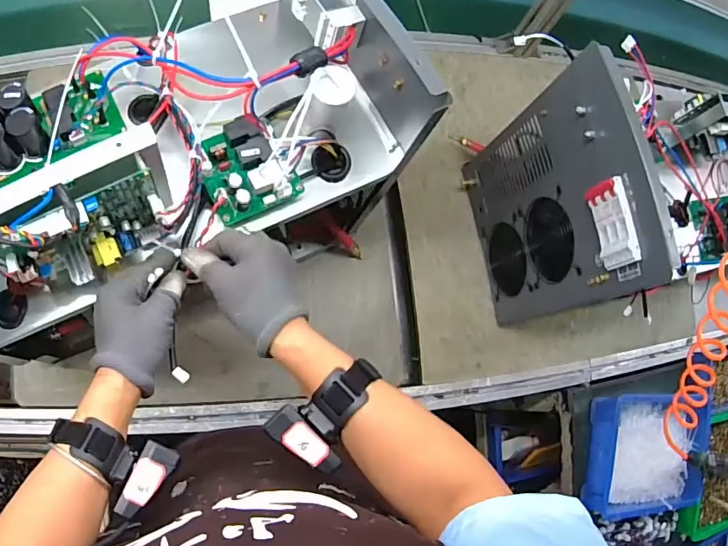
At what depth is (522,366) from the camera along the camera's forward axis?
2.955 ft

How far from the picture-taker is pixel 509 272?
0.826 meters

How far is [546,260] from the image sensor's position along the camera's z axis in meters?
0.739

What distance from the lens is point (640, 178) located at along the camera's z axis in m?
0.536

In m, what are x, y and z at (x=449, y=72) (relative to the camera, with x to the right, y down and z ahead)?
(0.189, -0.382, 0.996)

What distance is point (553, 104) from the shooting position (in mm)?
654

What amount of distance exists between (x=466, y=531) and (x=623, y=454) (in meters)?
0.710

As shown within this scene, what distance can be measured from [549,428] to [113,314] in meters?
1.121

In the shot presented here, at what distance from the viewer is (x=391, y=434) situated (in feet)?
1.309

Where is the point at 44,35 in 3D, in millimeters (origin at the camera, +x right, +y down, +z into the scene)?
(-570, -464, 801)

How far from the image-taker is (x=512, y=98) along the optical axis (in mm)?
1035

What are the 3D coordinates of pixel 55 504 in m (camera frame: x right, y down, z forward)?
(-0.207, 0.170, 0.307)

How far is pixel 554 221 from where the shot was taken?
0.712 m

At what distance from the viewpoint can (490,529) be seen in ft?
1.013
